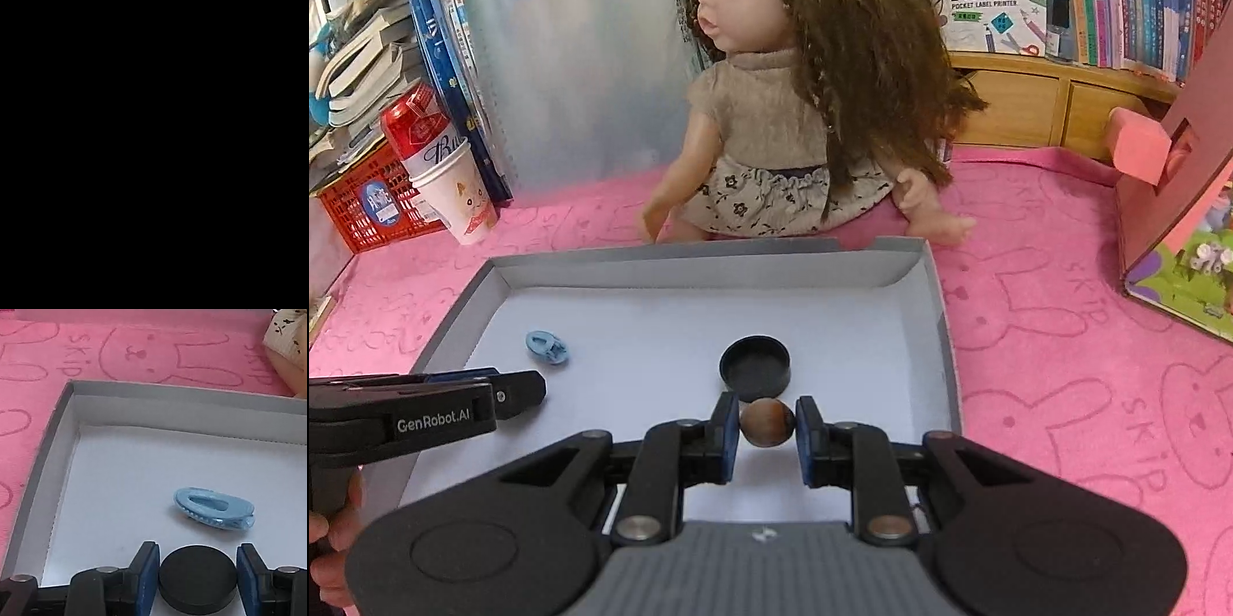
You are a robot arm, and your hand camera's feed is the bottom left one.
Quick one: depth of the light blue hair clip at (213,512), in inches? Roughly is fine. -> 7 in
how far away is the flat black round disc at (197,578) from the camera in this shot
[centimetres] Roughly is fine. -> 16 cm
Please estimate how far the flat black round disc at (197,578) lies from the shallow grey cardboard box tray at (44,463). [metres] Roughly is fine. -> 0.09 m
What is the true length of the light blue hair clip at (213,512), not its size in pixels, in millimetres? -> 40 mm
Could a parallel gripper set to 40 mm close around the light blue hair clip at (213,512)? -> Yes
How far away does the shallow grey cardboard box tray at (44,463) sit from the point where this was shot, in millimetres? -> 171 mm
